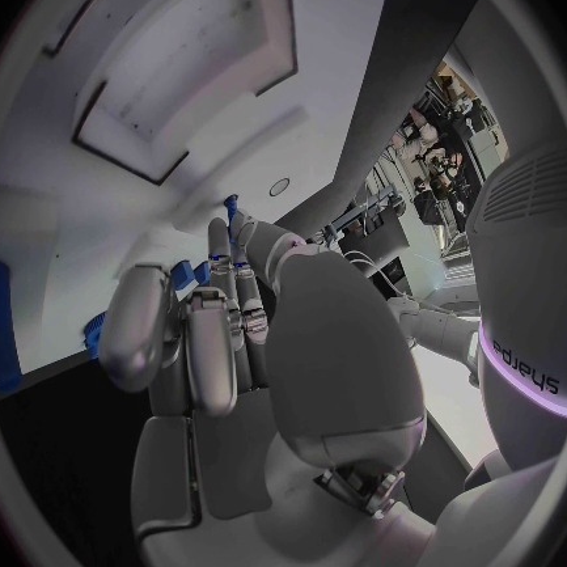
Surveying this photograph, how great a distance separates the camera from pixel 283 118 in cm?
9.1

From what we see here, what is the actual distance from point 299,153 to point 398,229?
151.7cm

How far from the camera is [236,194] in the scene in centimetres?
12.7

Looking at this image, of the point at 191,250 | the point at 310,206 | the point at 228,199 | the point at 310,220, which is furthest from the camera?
the point at 310,220

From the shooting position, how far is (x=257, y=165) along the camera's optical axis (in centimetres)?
11.2

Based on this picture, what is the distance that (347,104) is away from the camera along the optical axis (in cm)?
10.6

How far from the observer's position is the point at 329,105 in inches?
3.93

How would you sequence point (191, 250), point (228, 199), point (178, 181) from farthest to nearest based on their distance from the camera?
point (191, 250), point (228, 199), point (178, 181)

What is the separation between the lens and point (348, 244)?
1437mm

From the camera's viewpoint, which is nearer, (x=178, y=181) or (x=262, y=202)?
(x=178, y=181)

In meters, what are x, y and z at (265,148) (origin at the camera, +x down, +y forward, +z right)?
(-0.070, 0.102, -0.012)

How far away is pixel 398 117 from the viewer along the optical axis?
0.534ft

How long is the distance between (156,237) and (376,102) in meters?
0.22

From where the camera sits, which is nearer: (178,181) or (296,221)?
(178,181)

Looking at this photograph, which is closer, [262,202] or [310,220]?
[262,202]

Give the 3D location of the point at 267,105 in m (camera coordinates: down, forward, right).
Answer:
(-0.077, 0.076, -0.008)

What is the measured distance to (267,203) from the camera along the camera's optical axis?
0.595ft

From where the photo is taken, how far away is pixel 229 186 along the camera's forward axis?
0.12 metres

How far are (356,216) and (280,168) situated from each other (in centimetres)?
139.0

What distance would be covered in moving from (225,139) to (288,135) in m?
0.04

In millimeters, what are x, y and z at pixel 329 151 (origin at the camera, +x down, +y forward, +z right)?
(-112, 164, 49)

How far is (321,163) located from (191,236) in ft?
0.49

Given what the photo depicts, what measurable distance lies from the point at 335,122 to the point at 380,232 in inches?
57.27
